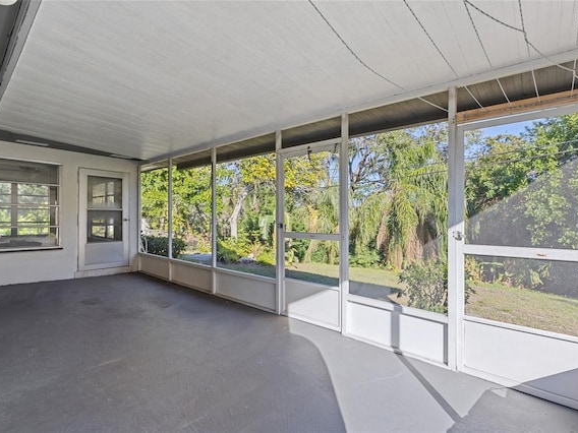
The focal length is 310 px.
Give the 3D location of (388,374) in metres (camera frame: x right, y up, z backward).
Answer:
(0.80, -1.28, -2.47)

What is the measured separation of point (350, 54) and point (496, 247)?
1.85 meters

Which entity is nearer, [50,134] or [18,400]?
[18,400]

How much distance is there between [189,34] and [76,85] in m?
1.63

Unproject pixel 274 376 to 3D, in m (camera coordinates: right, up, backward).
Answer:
(-0.11, -1.27, -2.44)

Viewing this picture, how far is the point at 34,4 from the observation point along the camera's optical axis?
1860 millimetres

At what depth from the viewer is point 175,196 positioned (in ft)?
19.6

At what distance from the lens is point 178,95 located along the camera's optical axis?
3.08m

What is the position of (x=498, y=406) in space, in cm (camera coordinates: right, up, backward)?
(142, -128, -205)

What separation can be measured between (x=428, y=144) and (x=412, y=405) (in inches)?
83.2

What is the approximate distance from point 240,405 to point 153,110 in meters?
3.13

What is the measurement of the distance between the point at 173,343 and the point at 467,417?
2568mm

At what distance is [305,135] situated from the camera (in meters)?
3.81

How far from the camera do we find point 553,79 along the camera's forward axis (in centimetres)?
224

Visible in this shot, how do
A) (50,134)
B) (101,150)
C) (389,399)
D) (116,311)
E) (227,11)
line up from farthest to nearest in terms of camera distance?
1. (101,150)
2. (50,134)
3. (116,311)
4. (389,399)
5. (227,11)

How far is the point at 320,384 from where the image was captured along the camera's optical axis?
7.62 feet

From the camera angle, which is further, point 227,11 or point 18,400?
point 18,400

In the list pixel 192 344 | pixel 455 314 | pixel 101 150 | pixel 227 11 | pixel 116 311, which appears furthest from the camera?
pixel 101 150

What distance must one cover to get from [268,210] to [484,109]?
2.75m

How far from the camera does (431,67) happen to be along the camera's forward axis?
233 cm

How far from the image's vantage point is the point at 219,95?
3053 mm

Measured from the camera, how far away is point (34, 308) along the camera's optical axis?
166 inches

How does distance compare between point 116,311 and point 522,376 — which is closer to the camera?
point 522,376
